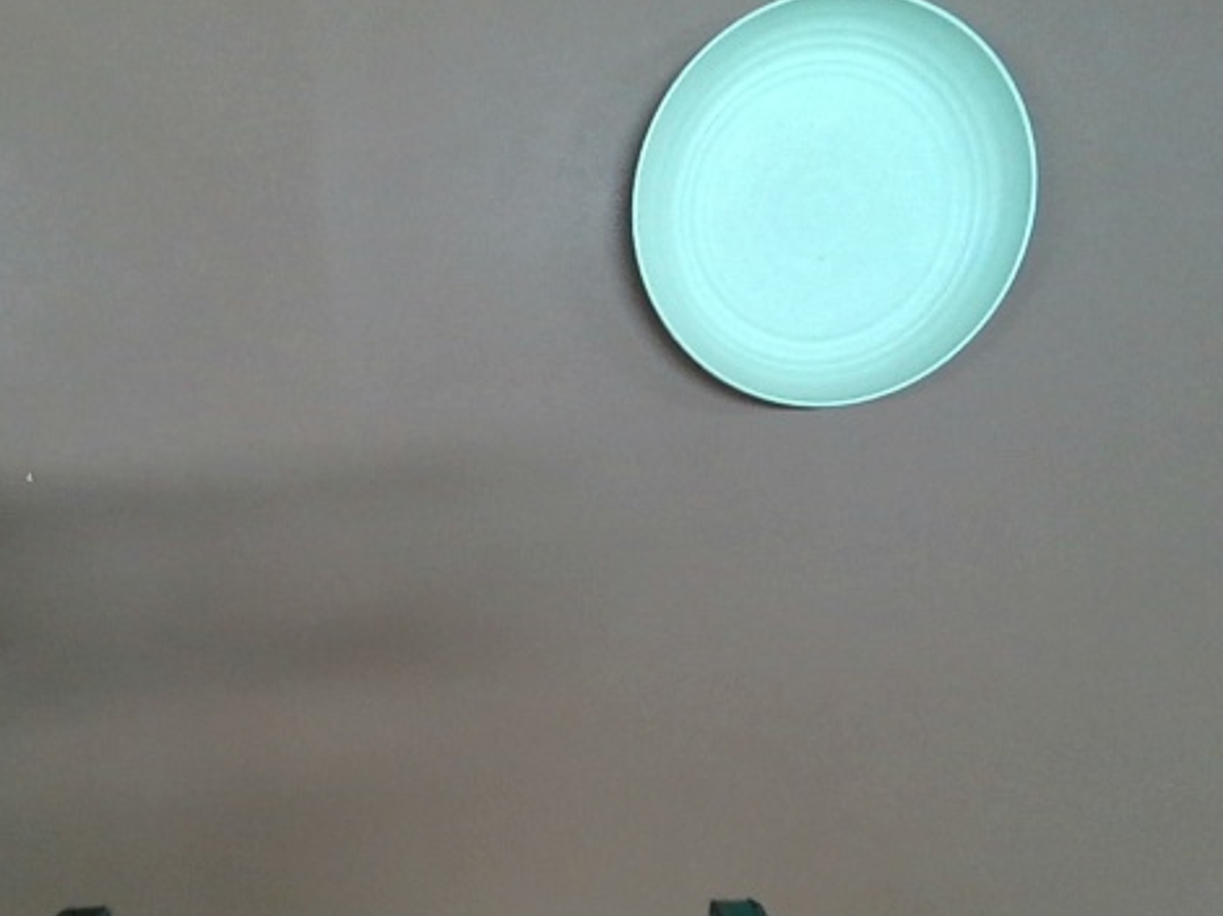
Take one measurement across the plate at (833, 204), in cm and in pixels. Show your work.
Actual span ≈ 22.2 cm
Edges: (633, 196), (1034, 196)
Apparent span = 1034 − 633 = 401 px
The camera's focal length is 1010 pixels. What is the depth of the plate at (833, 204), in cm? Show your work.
Depth = focal length × actual span / apparent span = 1010 × 22.2 / 401 = 55.9 cm
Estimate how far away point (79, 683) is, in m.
0.673
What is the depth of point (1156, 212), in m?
0.571
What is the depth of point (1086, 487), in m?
0.611
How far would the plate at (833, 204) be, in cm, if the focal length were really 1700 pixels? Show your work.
Depth = focal length × actual span / apparent span = 1700 × 22.2 / 401 = 94.1 cm
